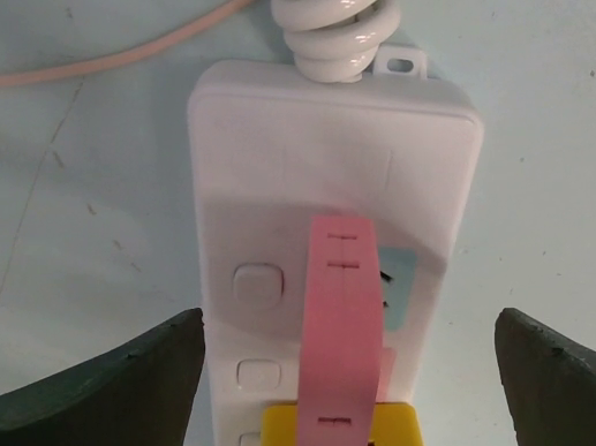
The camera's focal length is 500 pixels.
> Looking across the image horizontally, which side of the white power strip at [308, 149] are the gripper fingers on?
right
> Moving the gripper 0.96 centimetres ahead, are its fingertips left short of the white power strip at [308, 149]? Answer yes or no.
Yes.
